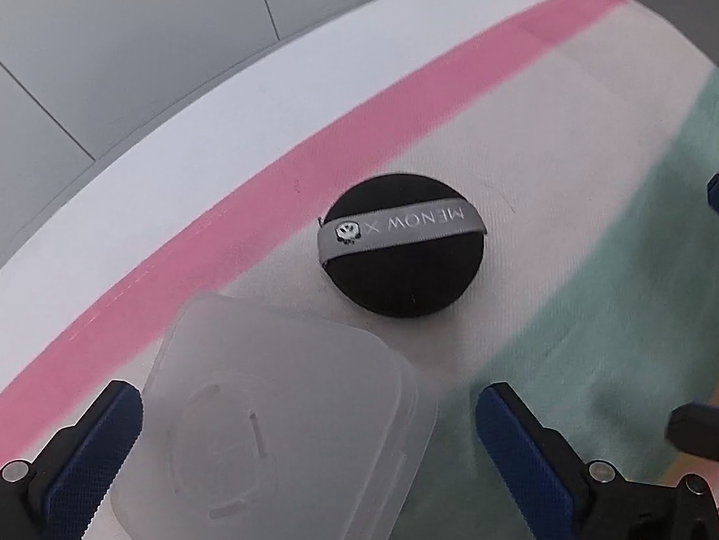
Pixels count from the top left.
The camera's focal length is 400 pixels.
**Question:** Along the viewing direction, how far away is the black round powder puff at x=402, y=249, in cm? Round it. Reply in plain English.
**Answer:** The black round powder puff at x=402, y=249 lies at roughly 12 centimeters from the camera.

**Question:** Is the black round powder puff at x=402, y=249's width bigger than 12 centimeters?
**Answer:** No.

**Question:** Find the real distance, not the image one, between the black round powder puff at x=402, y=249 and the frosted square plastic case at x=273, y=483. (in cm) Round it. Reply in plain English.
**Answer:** Measured point to point, the black round powder puff at x=402, y=249 and the frosted square plastic case at x=273, y=483 are 9 centimeters apart.

